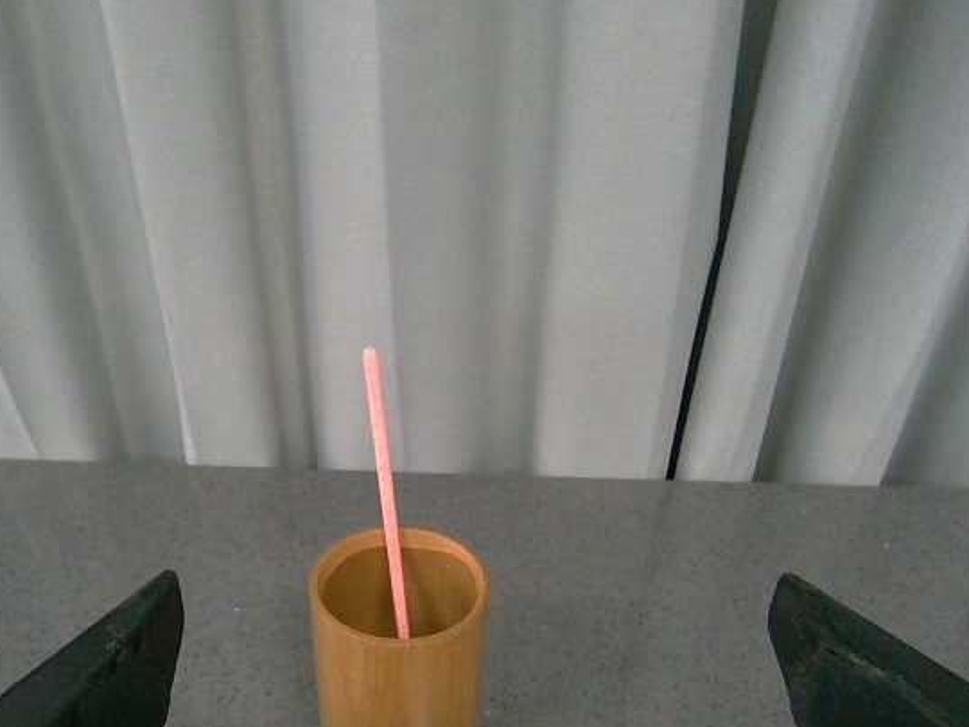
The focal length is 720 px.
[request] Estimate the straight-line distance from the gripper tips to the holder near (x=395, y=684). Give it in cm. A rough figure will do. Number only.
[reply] 22
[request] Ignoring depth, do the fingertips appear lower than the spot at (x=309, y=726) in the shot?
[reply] no
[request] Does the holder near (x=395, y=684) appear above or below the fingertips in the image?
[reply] below
